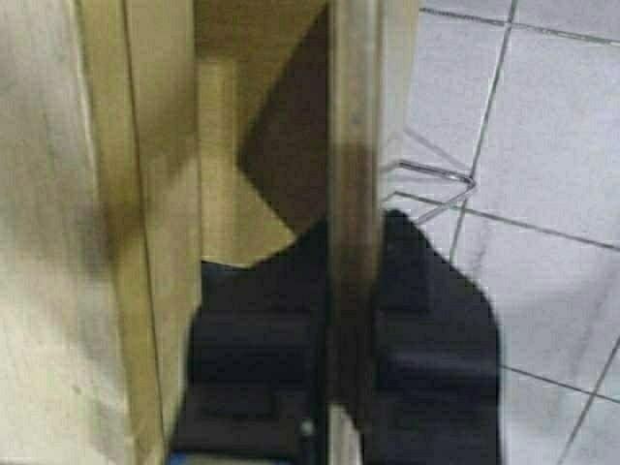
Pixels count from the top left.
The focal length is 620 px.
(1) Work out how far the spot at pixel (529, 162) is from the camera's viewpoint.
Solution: about 83.9 cm
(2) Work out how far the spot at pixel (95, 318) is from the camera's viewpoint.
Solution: about 18.1 cm
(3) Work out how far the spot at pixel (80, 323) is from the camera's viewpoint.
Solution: about 18.4 cm
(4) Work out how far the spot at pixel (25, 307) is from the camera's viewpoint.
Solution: about 19.1 cm
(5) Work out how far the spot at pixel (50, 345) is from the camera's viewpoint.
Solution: about 19.6 cm
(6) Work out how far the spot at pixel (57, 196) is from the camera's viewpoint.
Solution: about 16.4 cm
